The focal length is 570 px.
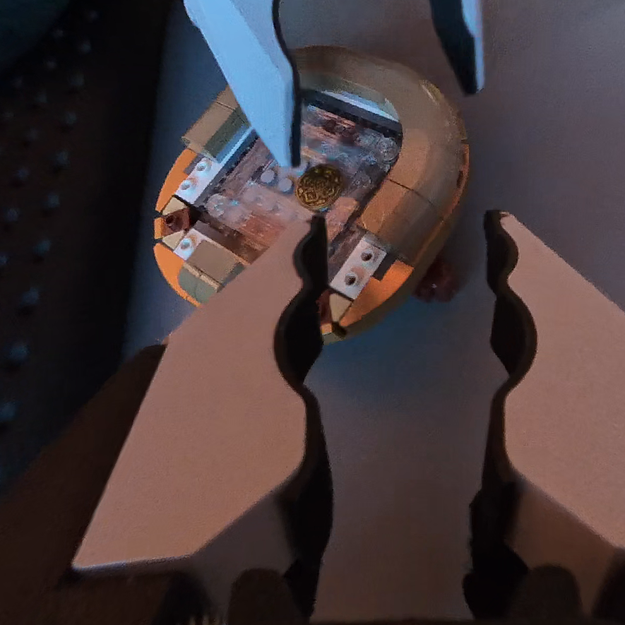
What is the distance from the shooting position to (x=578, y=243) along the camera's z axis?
17.6 centimetres

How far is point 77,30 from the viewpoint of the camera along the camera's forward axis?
1.003 feet

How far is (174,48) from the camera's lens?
0.304 meters

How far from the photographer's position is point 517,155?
197 millimetres

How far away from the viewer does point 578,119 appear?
0.191 m

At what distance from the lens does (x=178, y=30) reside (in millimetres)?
309

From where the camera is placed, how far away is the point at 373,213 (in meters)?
0.156

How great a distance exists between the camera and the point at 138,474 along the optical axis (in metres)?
0.079
